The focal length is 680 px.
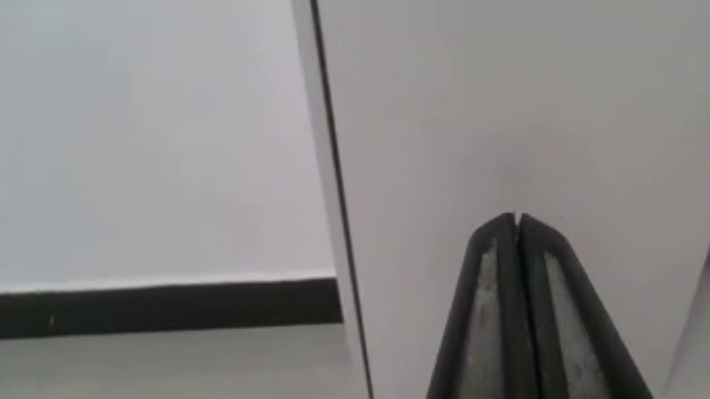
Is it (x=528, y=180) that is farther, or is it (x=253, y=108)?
(x=253, y=108)

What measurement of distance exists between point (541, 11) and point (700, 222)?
0.615 ft

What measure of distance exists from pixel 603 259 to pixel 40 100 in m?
0.547

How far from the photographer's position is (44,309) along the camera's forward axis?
2.793 ft

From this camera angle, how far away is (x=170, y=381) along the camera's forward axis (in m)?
0.812

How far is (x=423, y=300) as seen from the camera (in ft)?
1.494

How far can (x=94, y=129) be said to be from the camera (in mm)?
721

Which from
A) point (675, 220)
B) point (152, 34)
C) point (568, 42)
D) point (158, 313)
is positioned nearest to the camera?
point (568, 42)

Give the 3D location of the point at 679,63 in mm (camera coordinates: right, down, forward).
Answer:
(176, -75, 355)

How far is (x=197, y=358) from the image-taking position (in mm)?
832

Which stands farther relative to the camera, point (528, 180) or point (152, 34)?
point (152, 34)

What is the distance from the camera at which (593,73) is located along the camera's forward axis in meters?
0.360

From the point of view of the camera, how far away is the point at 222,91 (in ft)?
2.259

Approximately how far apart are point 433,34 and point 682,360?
0.424m

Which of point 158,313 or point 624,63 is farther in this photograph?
point 158,313

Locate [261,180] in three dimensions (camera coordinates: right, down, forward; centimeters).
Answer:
(-9.5, -1.8, 74.6)

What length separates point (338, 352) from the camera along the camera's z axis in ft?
2.664

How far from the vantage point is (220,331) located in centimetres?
86.1

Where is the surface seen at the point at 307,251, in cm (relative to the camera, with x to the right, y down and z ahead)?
(-5.2, 6.0, 79.7)

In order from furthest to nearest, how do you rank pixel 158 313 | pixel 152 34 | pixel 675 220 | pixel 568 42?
1. pixel 158 313
2. pixel 152 34
3. pixel 675 220
4. pixel 568 42

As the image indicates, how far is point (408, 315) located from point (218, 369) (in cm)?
42.2

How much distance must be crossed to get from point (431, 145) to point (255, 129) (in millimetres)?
354

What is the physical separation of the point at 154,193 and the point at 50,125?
0.369ft
